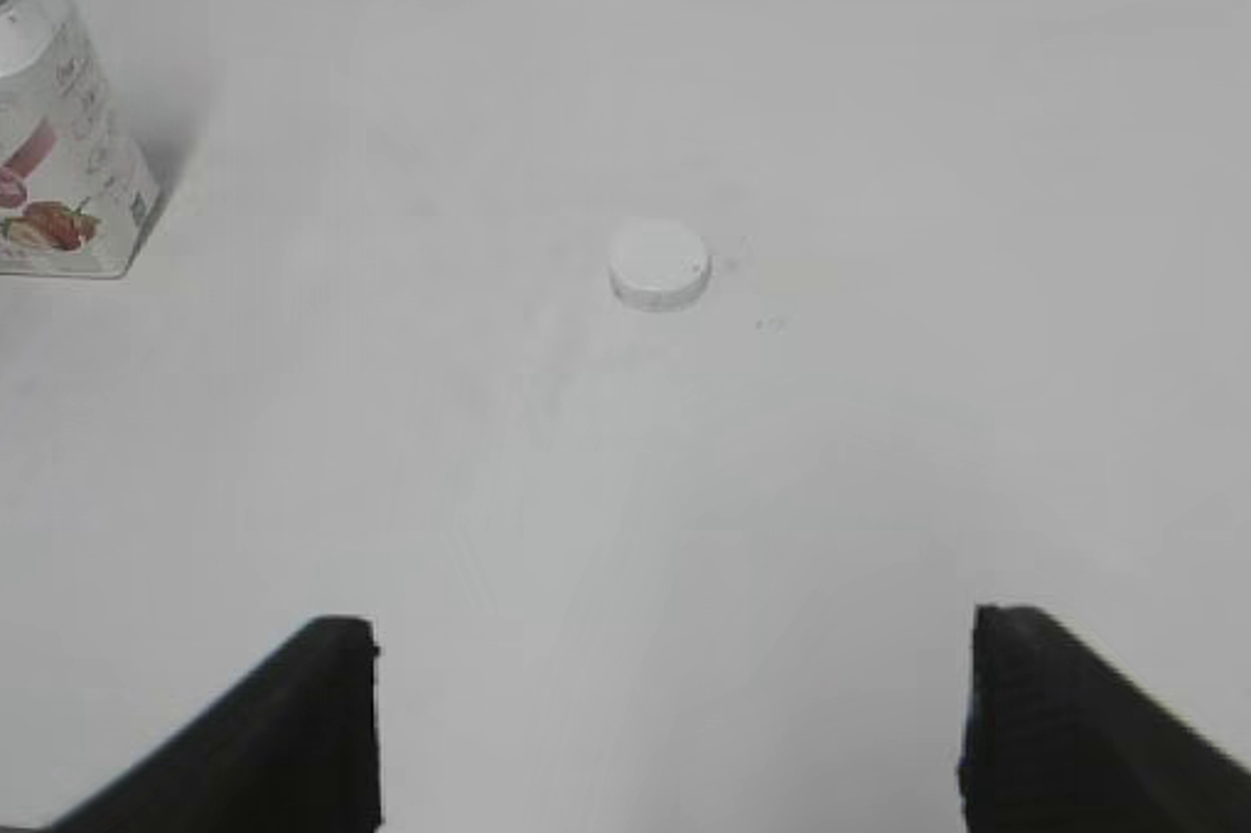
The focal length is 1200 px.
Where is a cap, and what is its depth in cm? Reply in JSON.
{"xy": [659, 269], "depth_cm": 45.5}
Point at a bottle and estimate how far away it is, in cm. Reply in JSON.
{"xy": [18, 109], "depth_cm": 40.5}
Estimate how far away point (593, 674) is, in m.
0.365
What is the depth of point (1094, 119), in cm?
51.3
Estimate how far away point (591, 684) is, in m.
0.362
